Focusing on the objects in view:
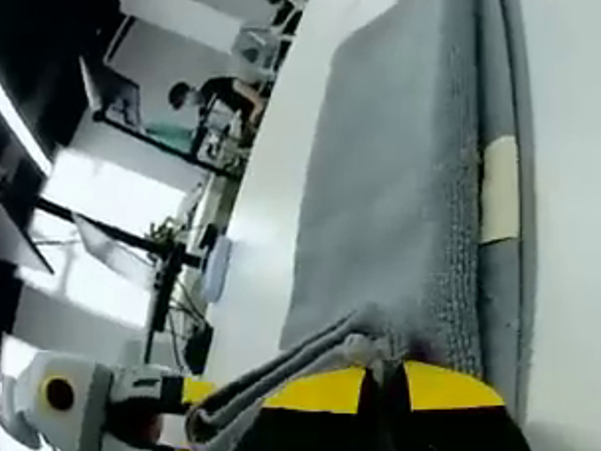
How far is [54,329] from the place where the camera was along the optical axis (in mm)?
4189

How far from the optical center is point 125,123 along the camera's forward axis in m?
2.064

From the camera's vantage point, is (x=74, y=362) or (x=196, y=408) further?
(x=74, y=362)

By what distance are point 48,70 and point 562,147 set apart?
4870mm

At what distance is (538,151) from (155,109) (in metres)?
5.235

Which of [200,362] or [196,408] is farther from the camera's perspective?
[200,362]

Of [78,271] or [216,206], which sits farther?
[78,271]

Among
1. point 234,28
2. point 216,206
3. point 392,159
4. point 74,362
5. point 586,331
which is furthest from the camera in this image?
point 234,28

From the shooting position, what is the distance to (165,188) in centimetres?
482.7

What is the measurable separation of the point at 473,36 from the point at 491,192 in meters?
0.078

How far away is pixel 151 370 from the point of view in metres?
0.279

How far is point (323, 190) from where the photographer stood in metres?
0.263

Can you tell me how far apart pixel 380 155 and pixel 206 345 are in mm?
565

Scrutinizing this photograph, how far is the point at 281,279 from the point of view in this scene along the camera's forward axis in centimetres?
38.2

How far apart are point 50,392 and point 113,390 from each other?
0.054 m

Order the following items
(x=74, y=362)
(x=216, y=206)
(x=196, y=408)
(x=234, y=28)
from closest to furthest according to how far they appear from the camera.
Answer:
(x=196, y=408) < (x=74, y=362) < (x=216, y=206) < (x=234, y=28)

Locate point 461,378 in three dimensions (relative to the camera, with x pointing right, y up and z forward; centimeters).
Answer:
(4.0, -4.1, 9.8)

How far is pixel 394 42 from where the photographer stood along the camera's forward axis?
234 mm

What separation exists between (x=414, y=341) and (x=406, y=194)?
0.064m

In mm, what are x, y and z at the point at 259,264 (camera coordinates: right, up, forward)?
(-48, -45, 491)

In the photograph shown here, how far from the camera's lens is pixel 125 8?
14.322 ft

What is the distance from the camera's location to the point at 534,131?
0.427ft

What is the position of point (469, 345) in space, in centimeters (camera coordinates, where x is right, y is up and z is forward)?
(5.1, -3.8, 11.9)
